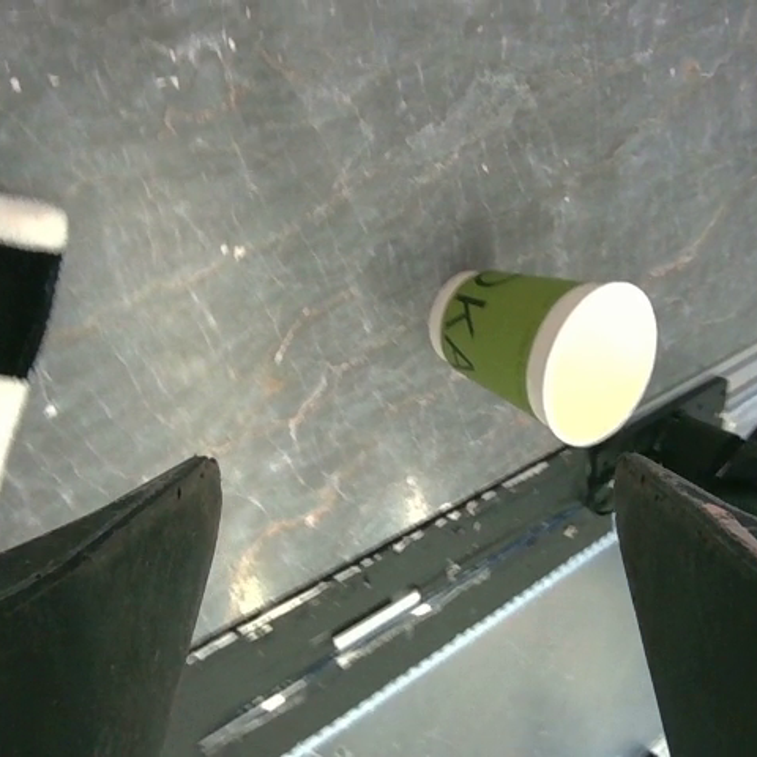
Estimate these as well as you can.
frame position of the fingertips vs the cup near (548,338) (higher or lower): lower
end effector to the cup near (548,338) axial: 5.7 inches
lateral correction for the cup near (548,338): right
